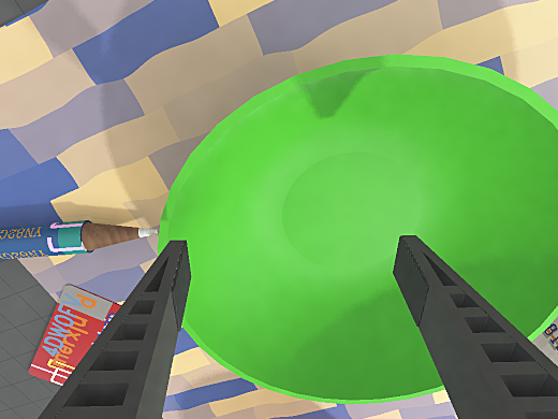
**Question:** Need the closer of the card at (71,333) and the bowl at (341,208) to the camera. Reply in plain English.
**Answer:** In the comparison between the card at (71,333) and the bowl at (341,208), the closer to the camera is the bowl.

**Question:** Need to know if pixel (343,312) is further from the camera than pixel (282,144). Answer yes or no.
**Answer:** yes

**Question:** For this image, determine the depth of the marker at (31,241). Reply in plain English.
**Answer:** Measured from the camera, the marker at (31,241) is 17.9 cm away.

